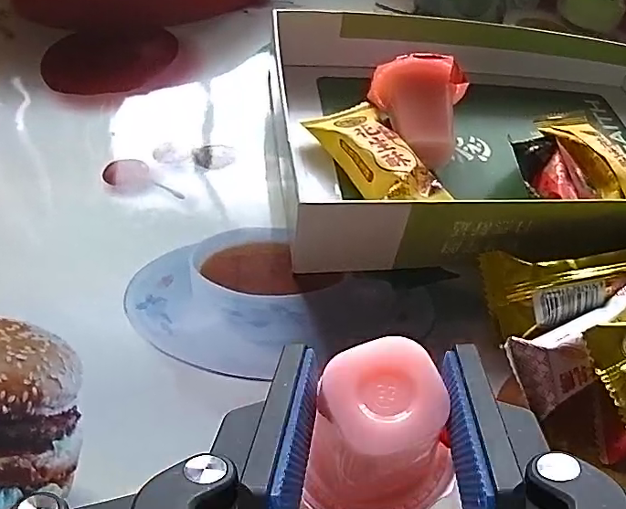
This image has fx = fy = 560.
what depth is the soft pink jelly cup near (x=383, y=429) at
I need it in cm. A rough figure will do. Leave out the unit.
10
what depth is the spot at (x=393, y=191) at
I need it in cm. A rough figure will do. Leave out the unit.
22
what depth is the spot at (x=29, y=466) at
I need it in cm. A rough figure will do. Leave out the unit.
15
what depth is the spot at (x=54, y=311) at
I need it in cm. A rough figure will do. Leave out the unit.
19
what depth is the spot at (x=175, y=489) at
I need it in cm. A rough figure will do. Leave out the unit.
8
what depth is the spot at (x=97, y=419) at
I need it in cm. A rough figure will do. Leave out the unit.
16
